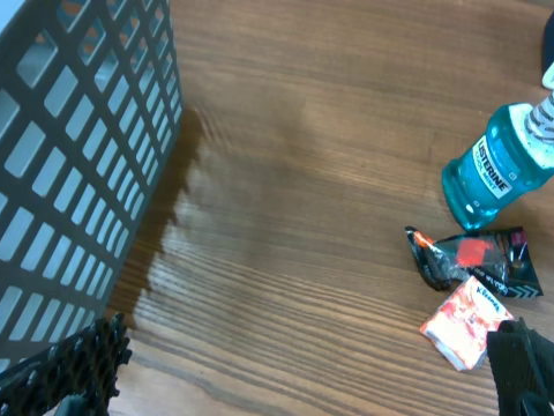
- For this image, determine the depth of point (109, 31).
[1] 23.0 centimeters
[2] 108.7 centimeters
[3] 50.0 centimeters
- 1
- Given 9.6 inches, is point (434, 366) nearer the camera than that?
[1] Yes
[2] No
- 2
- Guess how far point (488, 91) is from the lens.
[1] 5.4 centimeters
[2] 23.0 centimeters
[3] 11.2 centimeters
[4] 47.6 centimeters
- 4
